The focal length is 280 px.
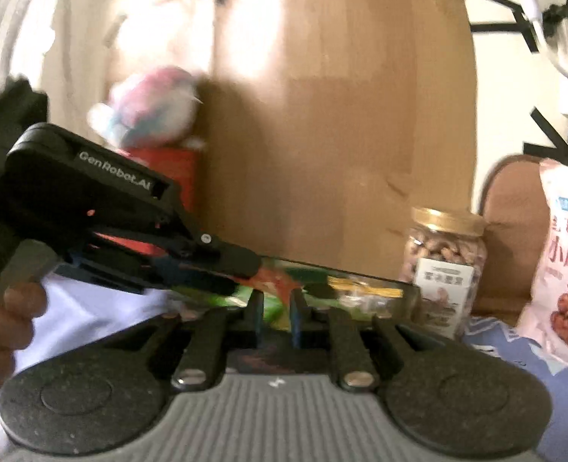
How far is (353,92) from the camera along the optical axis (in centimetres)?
33.5

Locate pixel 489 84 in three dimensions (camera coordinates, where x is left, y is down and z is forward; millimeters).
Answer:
(-274, -192, 262)

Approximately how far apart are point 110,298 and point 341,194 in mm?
349

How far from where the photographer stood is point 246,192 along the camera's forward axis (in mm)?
442

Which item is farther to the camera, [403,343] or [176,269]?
[176,269]

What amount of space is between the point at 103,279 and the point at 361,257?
333 mm

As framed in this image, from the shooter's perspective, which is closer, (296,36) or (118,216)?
(118,216)

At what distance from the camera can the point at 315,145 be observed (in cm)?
38.0

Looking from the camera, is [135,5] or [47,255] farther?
[135,5]

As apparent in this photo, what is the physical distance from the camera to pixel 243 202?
1.469 ft

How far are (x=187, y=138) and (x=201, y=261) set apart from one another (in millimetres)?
366

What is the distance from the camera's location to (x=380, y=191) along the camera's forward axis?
1.188ft

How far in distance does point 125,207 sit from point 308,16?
0.380 m

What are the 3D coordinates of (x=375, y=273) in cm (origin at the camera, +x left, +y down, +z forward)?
(-13.3, 6.2, 39.5)

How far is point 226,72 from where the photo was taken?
0.403 meters

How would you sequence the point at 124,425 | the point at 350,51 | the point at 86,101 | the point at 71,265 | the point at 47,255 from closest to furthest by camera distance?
the point at 124,425
the point at 47,255
the point at 71,265
the point at 350,51
the point at 86,101

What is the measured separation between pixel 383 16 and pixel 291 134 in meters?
0.222

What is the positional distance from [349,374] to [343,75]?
1.213 feet

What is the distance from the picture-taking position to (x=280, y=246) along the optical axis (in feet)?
1.450

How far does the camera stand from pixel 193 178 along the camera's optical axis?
17.15 inches

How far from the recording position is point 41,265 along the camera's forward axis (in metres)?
0.103

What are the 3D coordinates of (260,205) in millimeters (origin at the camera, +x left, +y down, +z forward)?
(36, -39, 438)

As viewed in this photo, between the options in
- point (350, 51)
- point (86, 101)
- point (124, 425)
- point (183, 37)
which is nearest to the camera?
point (124, 425)
